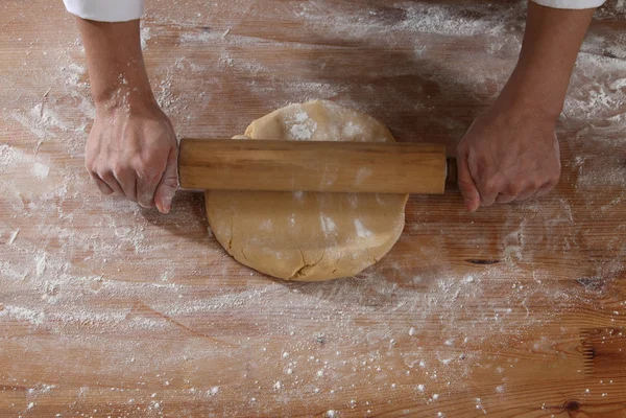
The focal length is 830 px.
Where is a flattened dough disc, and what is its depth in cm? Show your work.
Position in the image: (309, 215)
Endpoints: (253, 268), (382, 125)
Size in the image = √((382 - 253)² + (268 - 125)²) = 193 px
Actual size ≈ 19.4 cm
Distance = focal length · actual size / size in the image = 830 · 19.4 / 193 = 83.4 cm
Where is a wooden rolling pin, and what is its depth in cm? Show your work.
Position in the image: (314, 165)
Endpoints: (178, 163), (454, 169)
Size in the image = √((454 - 178)² + (169 - 163)²) = 276 px
Actual size ≈ 26.7 cm
Distance = focal length · actual size / size in the image = 830 · 26.7 / 276 = 80.3 cm
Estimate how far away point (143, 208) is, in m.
0.87
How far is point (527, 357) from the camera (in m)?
0.80
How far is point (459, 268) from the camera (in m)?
0.84
